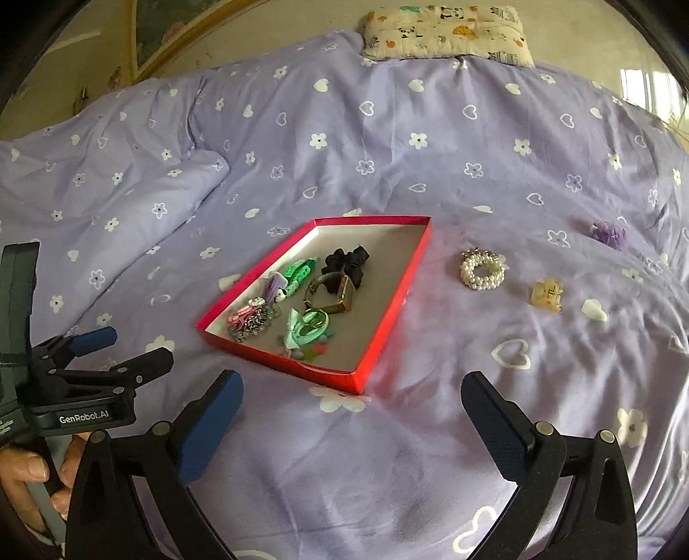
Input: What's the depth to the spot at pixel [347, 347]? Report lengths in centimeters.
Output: 23.7
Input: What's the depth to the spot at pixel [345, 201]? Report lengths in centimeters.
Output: 52.9
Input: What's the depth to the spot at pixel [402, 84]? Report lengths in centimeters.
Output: 47.2
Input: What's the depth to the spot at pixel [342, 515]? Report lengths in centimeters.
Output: 10.5
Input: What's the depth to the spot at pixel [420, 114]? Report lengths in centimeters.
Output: 49.1
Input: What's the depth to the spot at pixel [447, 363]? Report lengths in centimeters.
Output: 20.0
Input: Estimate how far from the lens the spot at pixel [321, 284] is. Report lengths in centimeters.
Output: 33.1
